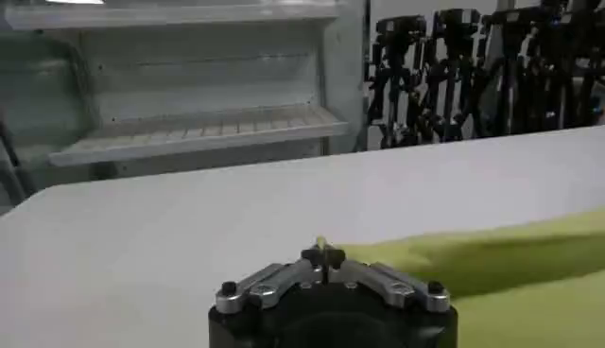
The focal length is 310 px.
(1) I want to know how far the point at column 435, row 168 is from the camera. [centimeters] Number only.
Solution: 50.2
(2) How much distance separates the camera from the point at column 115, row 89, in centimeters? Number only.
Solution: 117.5
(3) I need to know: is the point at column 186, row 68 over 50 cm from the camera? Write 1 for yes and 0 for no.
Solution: 1
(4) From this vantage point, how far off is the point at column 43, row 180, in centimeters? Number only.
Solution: 87.1
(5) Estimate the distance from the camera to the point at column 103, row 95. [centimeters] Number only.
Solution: 117.4
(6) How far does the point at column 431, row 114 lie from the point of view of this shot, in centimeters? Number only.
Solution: 123.4
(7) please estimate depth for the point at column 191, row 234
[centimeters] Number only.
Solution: 35.9
